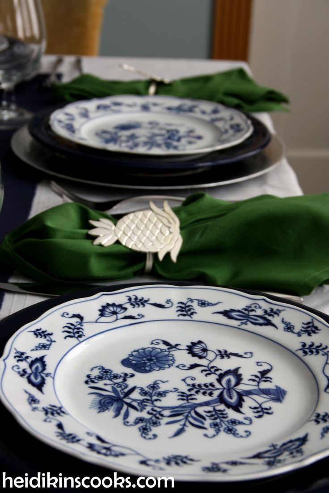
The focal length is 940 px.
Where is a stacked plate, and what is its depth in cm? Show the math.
Location: (148, 142)
Edges: (14, 138), (280, 146)
Apparent size = √((280 − 14)² + (146 − 138)²) = 266 px
Actual size ≈ 30.9 cm
Distance from the camera = focal length × actual size ÷ apparent size = 940 × 30.9 ÷ 266 = 109.2 cm
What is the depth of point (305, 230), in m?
0.860
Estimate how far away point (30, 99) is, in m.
1.327
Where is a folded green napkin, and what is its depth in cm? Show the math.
Location: (190, 86)
Edges: (52, 86), (287, 98)
Apparent size = √((287 − 52)² + (98 − 86)²) = 235 px
Actual size ≈ 32.9 cm
Distance from the camera = focal length × actual size ÷ apparent size = 940 × 32.9 ÷ 235 = 131.6 cm
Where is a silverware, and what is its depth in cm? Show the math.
Location: (109, 203)
Edges: (51, 188), (183, 200)
Apparent size = √((183 − 51)² + (200 − 188)²) = 133 px
Actual size ≈ 13.7 cm
Distance from the camera = focal length × actual size ÷ apparent size = 940 × 13.7 ÷ 133 = 96.8 cm
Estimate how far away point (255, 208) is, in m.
0.874
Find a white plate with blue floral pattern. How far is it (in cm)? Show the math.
Location: (151, 124)
Edges: (49, 121), (252, 128)
Apparent size = √((252 − 49)² + (128 − 121)²) = 203 px
Actual size ≈ 25.0 cm
Distance from the camera = focal length × actual size ÷ apparent size = 940 × 25.0 ÷ 203 = 115.8 cm
